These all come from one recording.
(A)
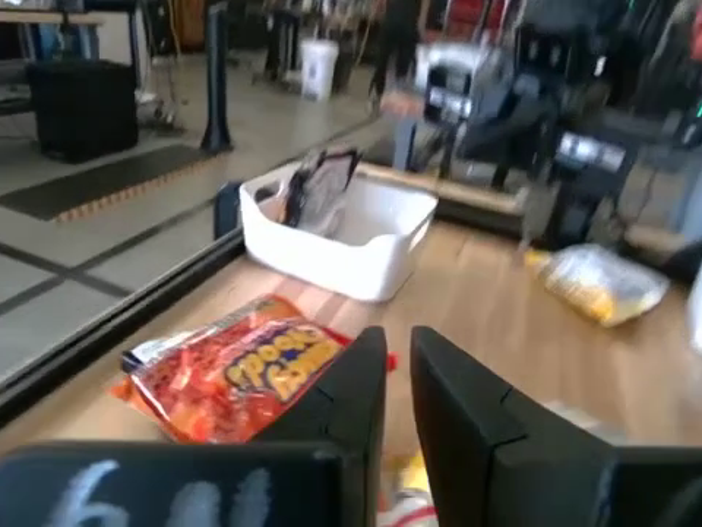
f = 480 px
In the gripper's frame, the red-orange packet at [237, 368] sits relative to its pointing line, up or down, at 10.2 centimeters down.
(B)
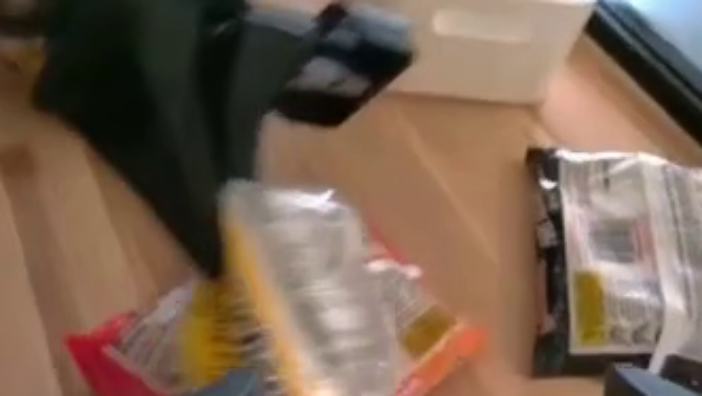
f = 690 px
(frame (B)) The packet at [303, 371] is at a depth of 16.9 centimeters.
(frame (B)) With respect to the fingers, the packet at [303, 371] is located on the left.
